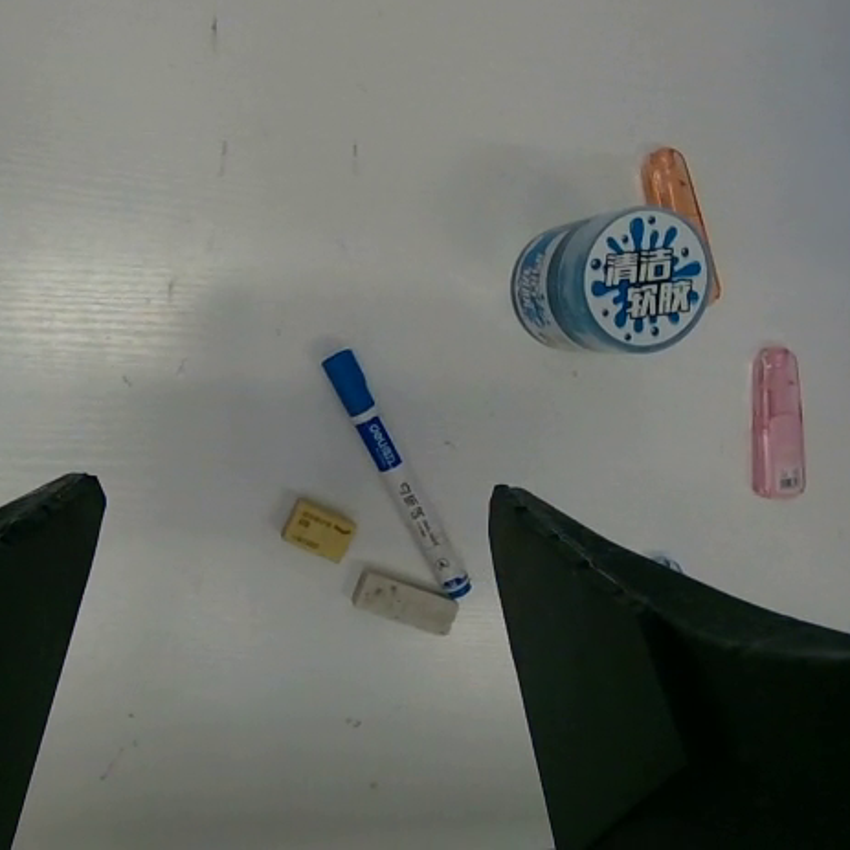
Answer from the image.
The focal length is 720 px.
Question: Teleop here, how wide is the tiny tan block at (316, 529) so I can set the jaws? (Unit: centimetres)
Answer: 2.2 centimetres

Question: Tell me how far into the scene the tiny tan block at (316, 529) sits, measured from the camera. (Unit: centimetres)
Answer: 36.3 centimetres

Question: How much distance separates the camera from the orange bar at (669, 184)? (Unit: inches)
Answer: 14.6 inches

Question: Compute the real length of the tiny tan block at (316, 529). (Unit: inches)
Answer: 1.3 inches

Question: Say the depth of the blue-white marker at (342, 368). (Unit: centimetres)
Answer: 35.5 centimetres

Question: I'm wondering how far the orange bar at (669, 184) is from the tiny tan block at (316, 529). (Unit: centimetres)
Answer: 25.5 centimetres

